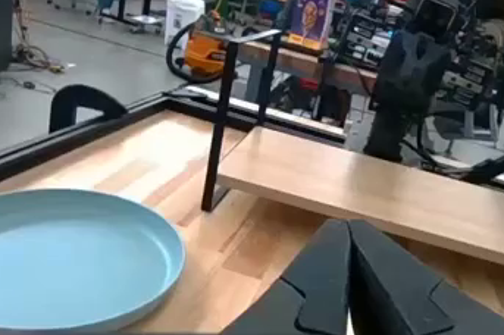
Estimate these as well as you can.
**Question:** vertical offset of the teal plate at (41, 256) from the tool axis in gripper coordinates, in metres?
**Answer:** 0.148 down

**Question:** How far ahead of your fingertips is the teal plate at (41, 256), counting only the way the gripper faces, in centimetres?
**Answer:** 23.2

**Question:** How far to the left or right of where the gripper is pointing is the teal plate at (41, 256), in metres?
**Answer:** 0.225 left

